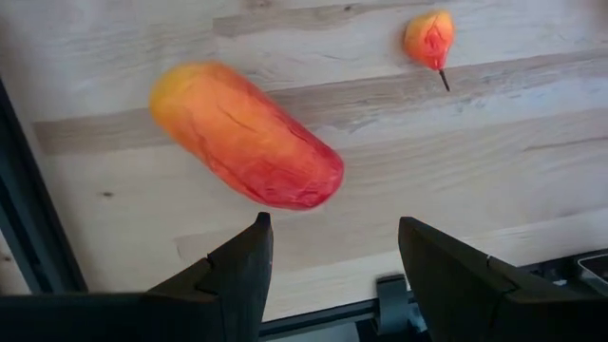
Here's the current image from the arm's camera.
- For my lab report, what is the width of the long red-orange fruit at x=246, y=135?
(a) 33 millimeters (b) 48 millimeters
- b
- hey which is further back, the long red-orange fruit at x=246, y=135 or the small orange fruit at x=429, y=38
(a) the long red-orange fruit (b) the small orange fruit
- b
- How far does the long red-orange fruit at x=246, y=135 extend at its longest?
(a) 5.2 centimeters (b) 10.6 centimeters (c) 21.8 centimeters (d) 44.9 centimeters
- b
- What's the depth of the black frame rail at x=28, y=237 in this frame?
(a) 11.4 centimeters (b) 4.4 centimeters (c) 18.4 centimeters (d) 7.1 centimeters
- c
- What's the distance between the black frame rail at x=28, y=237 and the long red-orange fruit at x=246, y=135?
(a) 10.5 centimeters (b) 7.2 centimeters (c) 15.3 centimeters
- c
